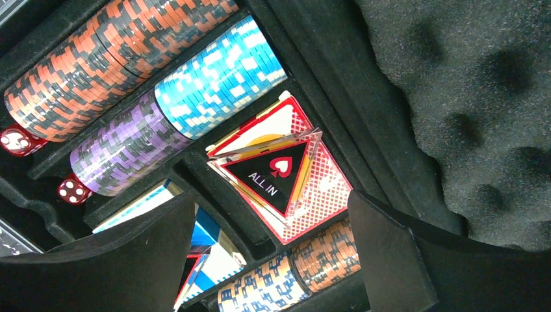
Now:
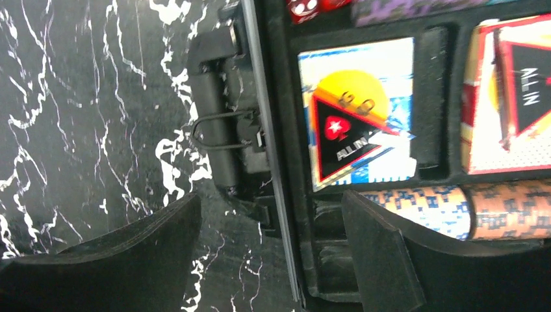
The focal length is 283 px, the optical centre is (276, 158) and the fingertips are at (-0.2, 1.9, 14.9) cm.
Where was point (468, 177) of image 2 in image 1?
[289, 243]
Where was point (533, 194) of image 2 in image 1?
[335, 241]
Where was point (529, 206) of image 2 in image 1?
[335, 253]
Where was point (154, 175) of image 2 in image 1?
out of view
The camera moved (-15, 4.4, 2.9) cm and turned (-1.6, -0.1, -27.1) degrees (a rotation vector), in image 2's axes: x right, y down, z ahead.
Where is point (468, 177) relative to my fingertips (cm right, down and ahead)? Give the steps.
Match in image 1: (289, 243)
Lens distortion: small
With the camera's turn undone = (289, 243) rotated by (1.6, 0.1, 27.1) degrees = (251, 231)
Parallax in x = 251 − 468 = -217 px
Pixels from centre = 251 − 276 = -25 px
Depth = (focal length × move right − pixels from centre × move ahead) / parallax = (283 × (-15) − (-25) × 2.9) / (-217) = (-4245 − (-72.5)) / (-217) = -4172.5 / (-217) = 19.2 cm
Right of the camera ≈ 13.2 cm
Down from the camera ≈ 1.3 cm
From the fingertips = (right, down, depth) − fingertips = (13.2, 1.3, 19.2) − (-0.2, 1.9, 14.9) = (13.4, -0.6, 4.3) cm
Between the fingers? no
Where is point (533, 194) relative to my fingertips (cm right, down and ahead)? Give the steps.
Match in image 1: (335, 241)
Lens distortion: small
With the camera's turn undone = (335, 241) rotated by (1.6, 0.1, 27.1) degrees = (293, 250)
Parallax in x = 293 − 533 = -240 px
Pixels from centre = 293 − 276 = 17 px
Depth = (focal length × move right − pixels from centre × move ahead) / parallax = (283 × (-15) − 17 × 2.9) / (-240) = (-4245 − 49.3) / (-240) = -4294.3 / (-240) = 17.9 cm
Right of the camera ≈ 16.6 cm
Down from the camera ≈ 2.3 cm
From the fingertips = (right, down, depth) − fingertips = (16.6, 2.3, 17.9) − (-0.2, 1.9, 14.9) = (16.8, 0.4, 3.0) cm
Between the fingers? no
